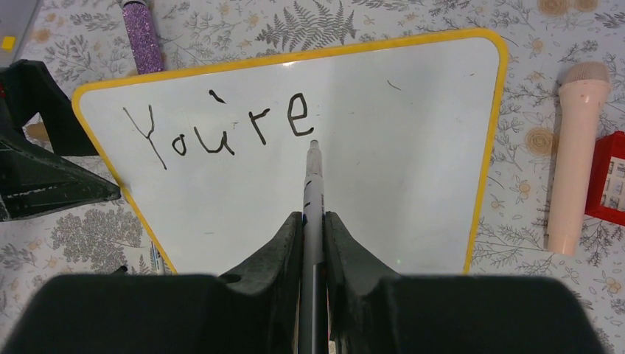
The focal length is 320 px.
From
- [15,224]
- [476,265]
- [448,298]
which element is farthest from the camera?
[15,224]

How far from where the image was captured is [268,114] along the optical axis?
0.845 ft

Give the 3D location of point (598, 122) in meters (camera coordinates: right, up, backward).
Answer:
(0.335, 0.069, -0.374)

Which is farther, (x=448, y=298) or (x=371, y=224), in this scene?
(x=371, y=224)

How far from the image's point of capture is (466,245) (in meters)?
0.338

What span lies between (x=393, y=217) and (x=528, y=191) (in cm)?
20.9

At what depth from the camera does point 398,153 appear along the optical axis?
274 millimetres

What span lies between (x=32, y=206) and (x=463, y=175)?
0.376 meters

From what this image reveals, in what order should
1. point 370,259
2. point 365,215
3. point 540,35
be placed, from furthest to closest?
point 540,35
point 365,215
point 370,259

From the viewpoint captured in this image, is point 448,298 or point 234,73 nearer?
point 448,298

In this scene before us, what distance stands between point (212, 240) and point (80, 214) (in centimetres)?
28.4

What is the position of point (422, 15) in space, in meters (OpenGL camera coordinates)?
(0.158, 0.243, -0.467)

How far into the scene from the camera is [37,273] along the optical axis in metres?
0.479

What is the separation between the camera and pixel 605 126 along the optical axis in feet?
1.308

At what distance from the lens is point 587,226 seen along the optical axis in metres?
0.382

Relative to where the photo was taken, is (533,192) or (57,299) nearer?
(57,299)

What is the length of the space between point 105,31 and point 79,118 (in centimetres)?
38.9

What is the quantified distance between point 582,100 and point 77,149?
585mm

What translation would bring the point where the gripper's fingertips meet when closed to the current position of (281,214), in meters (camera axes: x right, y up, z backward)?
(-0.034, -0.017, -0.175)

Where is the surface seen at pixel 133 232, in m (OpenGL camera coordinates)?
(-0.270, -0.077, -0.468)

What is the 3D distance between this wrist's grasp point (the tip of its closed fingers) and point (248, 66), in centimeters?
14.2

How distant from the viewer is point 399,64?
22.9 cm

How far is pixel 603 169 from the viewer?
0.366 meters

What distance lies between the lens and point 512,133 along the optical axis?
0.416 m

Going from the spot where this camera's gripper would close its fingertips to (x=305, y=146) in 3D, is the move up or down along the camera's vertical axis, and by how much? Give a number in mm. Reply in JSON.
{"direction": "up", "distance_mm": 48}

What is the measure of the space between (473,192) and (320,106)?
0.165m

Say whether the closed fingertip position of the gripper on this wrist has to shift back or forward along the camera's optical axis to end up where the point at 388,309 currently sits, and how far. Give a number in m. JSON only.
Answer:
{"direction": "back", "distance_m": 0.114}
